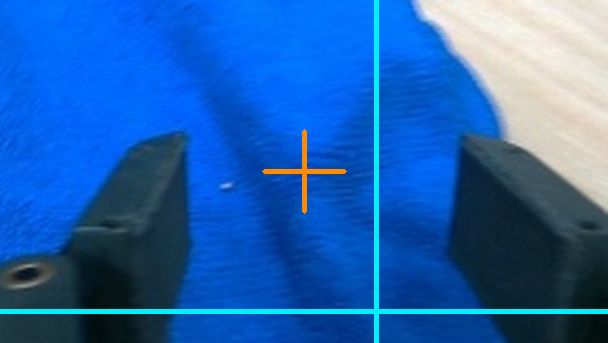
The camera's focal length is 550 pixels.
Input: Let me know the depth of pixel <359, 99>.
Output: 6.1in
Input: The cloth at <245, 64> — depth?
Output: 6.3in
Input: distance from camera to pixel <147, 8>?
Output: 6.9in
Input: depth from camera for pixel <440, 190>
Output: 5.4in
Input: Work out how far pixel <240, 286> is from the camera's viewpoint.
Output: 5.1in
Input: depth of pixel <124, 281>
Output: 2.7in
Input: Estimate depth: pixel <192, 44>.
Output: 6.6in
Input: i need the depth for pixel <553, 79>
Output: 7.4in
